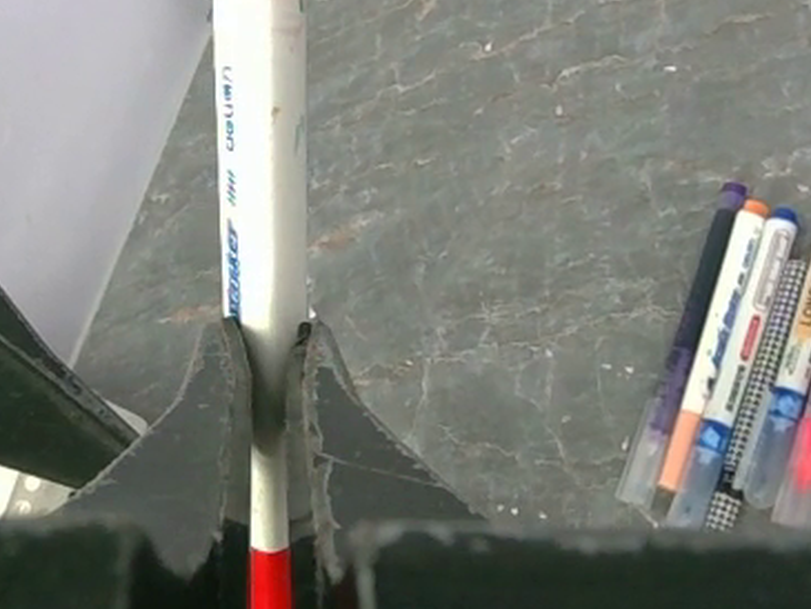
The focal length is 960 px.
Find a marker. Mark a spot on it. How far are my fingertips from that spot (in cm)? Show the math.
Where the fingertips would meet: pixel (275, 342), depth ≈ 15.0 cm
Marker: pixel (661, 410), depth ≈ 38.0 cm
Forward = object depth − fingertip depth = 38.0 − 15.0 = 23.0 cm
Right of the fingertips ≈ 15.0 cm
Down from the fingertips ≈ 5.3 cm
Straight-line distance = √(forward² + right² + down²) = √(23.0² + 15.0² + 5.3²) = 28.0 cm
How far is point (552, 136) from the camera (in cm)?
49.4
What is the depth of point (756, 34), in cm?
43.8
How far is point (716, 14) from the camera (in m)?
0.457
